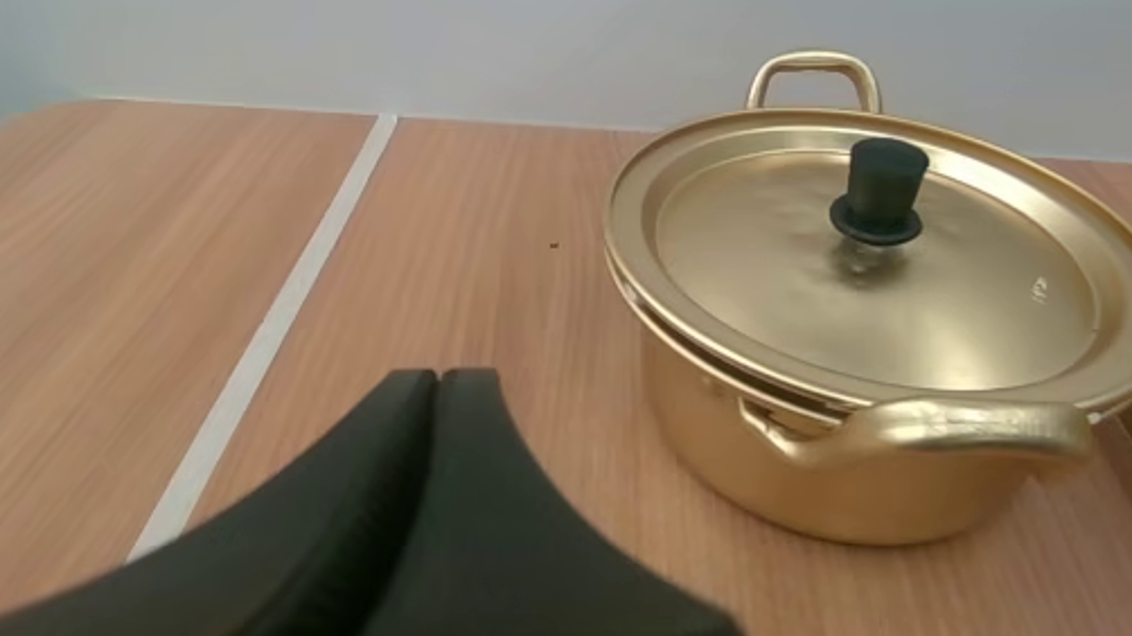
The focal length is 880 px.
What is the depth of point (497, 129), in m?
0.514
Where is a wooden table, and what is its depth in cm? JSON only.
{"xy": [39, 334], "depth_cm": 35.2}
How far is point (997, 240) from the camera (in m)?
0.281
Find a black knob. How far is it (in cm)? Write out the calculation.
Position in the image: (882, 188)
Edges: (871, 244), (886, 139)
Size in pixels = sqrt((886 - 871)^2 + (244 - 139)^2) = 106 px
Actual size ≈ 3.3 cm
Distance = focal length * actual size / size in pixels = 880 * 3.3 / 106 = 27.4 cm
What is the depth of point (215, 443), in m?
0.303
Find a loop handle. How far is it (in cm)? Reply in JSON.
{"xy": [927, 431], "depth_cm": 19.1}
